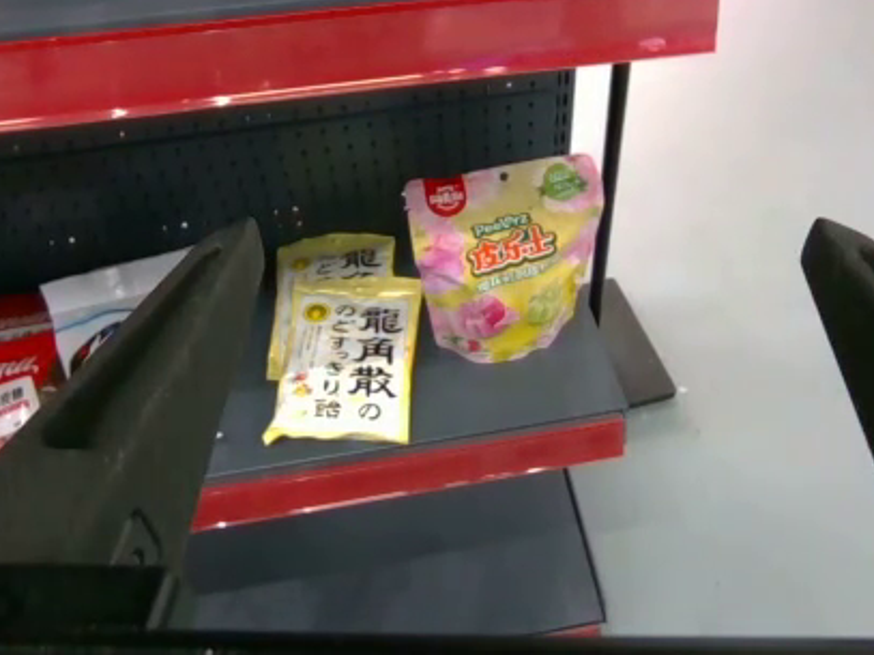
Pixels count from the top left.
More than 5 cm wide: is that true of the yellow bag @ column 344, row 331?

yes

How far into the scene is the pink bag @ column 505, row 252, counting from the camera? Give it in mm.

655 mm

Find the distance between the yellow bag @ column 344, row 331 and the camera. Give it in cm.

72.7 cm

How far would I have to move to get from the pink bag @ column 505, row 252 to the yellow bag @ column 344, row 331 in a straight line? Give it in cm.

19.4 cm

